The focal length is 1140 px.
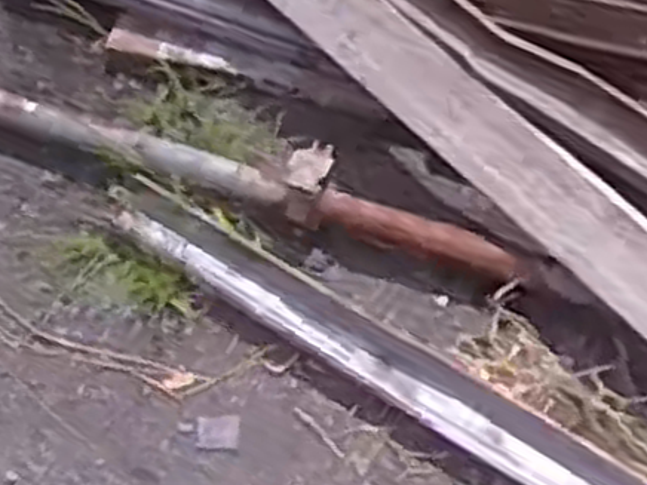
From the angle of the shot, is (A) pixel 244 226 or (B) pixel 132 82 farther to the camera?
(B) pixel 132 82

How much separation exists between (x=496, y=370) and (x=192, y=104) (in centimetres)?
57.0

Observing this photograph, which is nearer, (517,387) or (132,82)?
(517,387)

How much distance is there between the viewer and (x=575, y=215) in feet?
4.682

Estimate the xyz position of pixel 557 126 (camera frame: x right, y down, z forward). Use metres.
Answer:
(0.310, -0.152, 1.563)

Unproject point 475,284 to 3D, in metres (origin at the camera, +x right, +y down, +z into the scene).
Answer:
(0.197, 0.055, 1.497)

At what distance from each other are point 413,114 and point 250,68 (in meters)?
0.270

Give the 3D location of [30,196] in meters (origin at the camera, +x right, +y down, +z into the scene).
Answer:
(-0.414, -0.065, 1.593)

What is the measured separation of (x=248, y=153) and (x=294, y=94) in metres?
0.170

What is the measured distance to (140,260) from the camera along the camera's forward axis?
1515 mm

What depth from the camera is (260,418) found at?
1.426 m

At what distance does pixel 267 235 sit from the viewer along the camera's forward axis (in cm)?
151.4

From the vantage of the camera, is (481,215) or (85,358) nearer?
(85,358)

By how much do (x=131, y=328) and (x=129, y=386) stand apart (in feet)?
0.275

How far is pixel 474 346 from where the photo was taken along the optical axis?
4.833 ft

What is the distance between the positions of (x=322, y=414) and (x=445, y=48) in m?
0.515

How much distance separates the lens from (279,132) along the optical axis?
5.340 ft

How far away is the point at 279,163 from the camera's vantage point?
1524mm

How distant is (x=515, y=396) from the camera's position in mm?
1446

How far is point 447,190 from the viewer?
5.456ft

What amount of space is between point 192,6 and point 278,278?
1.468 ft
